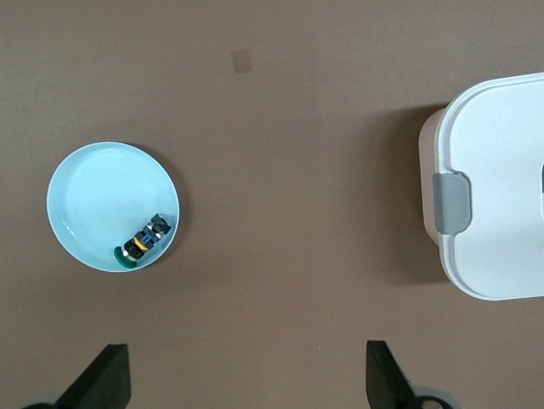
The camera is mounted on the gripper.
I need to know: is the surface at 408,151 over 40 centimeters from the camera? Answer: yes
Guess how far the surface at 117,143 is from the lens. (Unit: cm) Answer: 53.9 centimeters
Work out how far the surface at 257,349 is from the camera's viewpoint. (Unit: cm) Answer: 61.4 centimeters
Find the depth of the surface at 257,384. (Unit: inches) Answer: 24.6 inches
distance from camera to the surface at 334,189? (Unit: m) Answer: 0.566 meters
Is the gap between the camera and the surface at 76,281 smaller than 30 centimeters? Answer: no
